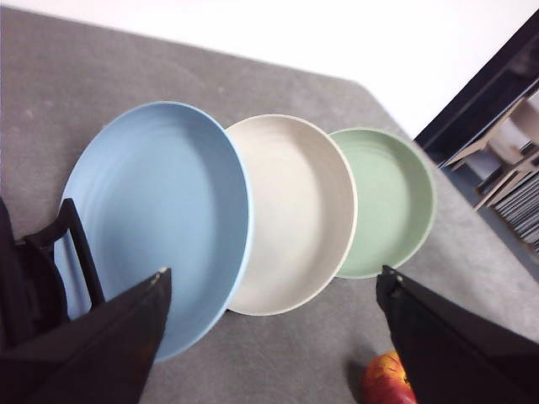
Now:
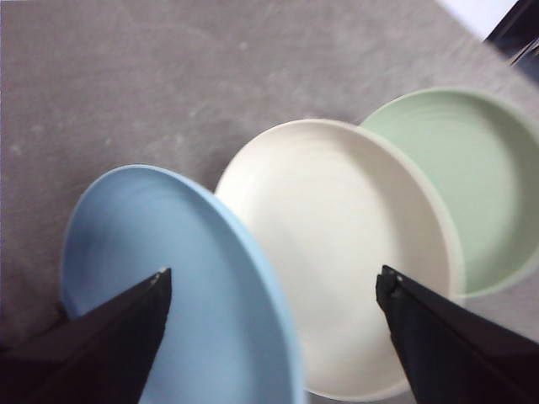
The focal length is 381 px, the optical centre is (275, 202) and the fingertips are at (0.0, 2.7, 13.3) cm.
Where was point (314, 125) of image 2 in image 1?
[278, 121]
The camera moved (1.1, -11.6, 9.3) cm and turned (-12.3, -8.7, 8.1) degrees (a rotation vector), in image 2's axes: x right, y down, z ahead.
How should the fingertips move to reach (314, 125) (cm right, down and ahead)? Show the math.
Match in image 1: (278, 121)
Lens distortion: small
With the camera's turn undone = (278, 121) rotated by (12.3, 8.7, -8.1) degrees = (320, 25)
Shift in y = 25 - 125 = -100 px
Pixels from centre = 25 - 202 = -177 px
Depth = (focal length * move down - pixels from centre * move ahead) / shift = (381 * (-11.6) - (-177) * 9.3) / (-100) = (-4419.6 - (-1646.1)) / (-100) = -2773.5 / (-100) = 27.7 cm
Right of the camera = (x - centre x) * depth / focal length = (314 - 275) * 27.7 / 381 = 2.8 cm
Down from the camera = (y - centre y) * depth / focal length = (125 - 202) * 27.7 / 381 = -5.6 cm
From the fingertips = (right, down, depth) - fingertips = (2.8, -5.6, 27.7) - (0.0, 2.7, 13.3) = (2.8, -8.3, 14.4) cm
Between the fingers? no
